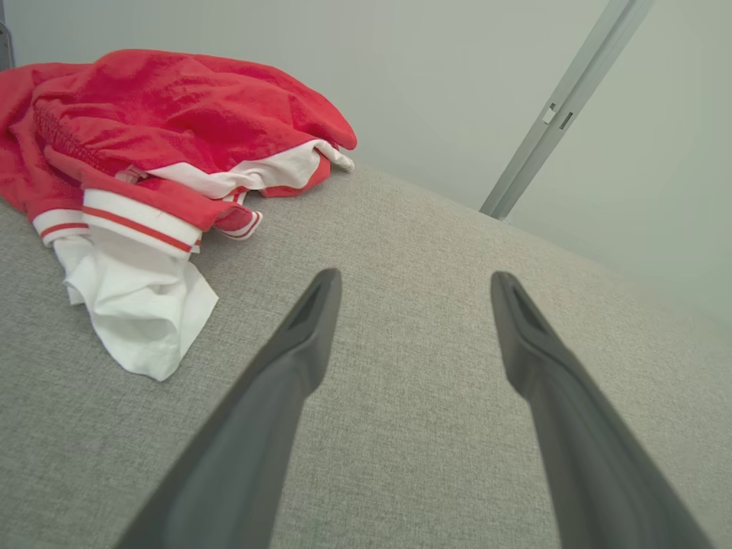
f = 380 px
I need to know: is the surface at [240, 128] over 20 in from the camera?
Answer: Nope.
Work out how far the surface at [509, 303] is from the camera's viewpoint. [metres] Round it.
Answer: ~0.09 m.
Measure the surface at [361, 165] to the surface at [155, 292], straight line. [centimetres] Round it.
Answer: ~32 cm.
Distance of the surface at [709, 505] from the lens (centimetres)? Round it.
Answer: ~25 cm.
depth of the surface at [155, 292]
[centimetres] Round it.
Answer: ~20 cm.
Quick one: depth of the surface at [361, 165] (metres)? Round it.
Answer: ~0.46 m.
